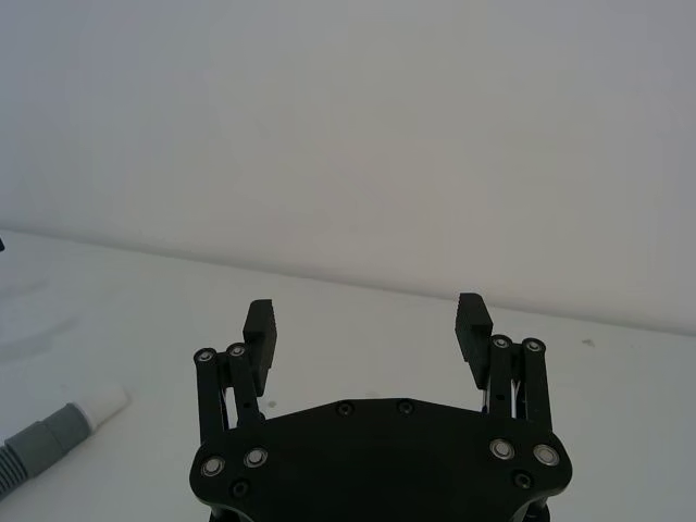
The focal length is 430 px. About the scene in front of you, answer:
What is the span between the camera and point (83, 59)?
0.40 metres

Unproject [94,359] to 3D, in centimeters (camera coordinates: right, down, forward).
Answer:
(-19.1, 7.4, 31.6)

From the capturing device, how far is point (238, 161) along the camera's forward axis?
1.343ft

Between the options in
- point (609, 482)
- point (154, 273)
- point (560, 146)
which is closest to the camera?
point (609, 482)

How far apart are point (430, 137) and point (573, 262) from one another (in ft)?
0.55

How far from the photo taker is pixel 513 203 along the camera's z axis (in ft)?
1.19

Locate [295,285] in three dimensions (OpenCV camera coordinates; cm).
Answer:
(-5.2, 2.4, 40.8)

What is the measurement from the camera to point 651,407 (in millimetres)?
302

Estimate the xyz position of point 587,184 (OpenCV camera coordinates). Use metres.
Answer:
(0.190, -0.061, 0.340)

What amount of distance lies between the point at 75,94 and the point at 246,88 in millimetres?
188

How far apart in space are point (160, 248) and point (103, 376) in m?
0.21

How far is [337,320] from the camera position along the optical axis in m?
0.36

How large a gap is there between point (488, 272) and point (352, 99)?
197 mm

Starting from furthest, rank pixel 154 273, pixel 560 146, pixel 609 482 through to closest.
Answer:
pixel 154 273 > pixel 560 146 > pixel 609 482

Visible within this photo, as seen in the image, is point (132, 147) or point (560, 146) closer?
point (560, 146)

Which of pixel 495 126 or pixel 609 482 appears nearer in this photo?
pixel 609 482

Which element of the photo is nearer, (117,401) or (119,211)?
(117,401)

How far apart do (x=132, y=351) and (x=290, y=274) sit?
0.18 metres

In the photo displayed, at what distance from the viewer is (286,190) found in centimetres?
41.0

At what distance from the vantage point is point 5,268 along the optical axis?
419 mm

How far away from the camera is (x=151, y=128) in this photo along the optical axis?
0.42 metres

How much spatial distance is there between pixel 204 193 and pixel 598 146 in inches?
14.17

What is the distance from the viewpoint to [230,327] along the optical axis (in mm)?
352
